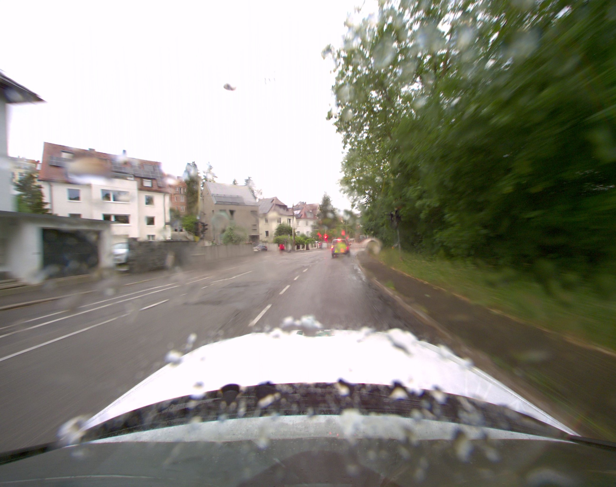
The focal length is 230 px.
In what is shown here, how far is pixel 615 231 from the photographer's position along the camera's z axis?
157 inches

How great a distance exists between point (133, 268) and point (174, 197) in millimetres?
64531

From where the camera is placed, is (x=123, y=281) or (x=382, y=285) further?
(x=123, y=281)

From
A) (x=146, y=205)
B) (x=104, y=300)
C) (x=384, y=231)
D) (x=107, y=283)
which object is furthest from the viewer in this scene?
(x=146, y=205)

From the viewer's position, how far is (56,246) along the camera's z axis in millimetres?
10144

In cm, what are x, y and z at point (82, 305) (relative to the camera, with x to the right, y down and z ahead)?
(-622, 169, 623)

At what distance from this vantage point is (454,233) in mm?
6335

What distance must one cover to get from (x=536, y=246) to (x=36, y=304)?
1438cm

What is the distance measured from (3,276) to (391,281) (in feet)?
45.9

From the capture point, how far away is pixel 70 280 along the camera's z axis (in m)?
10.2

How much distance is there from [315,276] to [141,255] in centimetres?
985

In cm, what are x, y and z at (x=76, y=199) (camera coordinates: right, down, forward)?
(-3323, -591, 3246)

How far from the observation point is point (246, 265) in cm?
1682

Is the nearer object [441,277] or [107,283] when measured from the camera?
[441,277]

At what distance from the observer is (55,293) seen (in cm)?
780

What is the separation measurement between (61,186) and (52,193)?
1266mm

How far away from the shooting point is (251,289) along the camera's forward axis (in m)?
7.95

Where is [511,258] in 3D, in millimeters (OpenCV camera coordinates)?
(6897, 565, 7982)

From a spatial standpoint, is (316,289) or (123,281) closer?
(316,289)

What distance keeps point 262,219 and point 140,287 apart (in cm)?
4510

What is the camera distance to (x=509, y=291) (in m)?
4.75

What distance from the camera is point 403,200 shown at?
10.1 metres

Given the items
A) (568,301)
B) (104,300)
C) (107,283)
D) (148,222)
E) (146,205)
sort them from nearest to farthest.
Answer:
(568,301) → (104,300) → (107,283) → (146,205) → (148,222)
